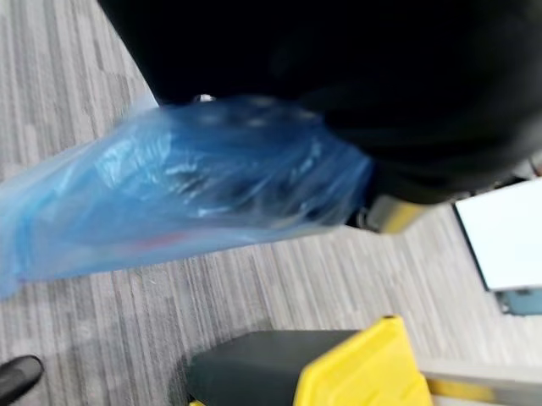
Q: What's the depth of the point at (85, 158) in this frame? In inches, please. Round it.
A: 3 in.
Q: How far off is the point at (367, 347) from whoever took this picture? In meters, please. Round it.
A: 0.40 m.
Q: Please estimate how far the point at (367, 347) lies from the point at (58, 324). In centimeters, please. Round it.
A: 58 cm.
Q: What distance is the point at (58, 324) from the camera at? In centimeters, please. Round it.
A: 53 cm.
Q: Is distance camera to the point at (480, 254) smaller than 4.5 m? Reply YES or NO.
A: YES.
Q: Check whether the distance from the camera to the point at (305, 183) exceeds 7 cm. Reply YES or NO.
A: YES.
